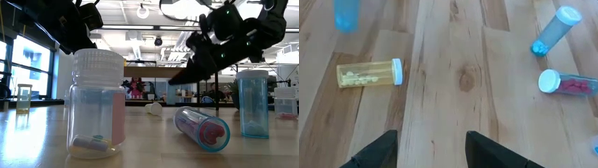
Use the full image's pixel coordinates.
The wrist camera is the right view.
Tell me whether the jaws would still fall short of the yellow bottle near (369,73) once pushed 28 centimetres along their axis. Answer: no
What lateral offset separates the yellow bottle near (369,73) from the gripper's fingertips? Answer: The lateral offset of the yellow bottle near (369,73) from the gripper fingertips is 5.8 centimetres to the left.
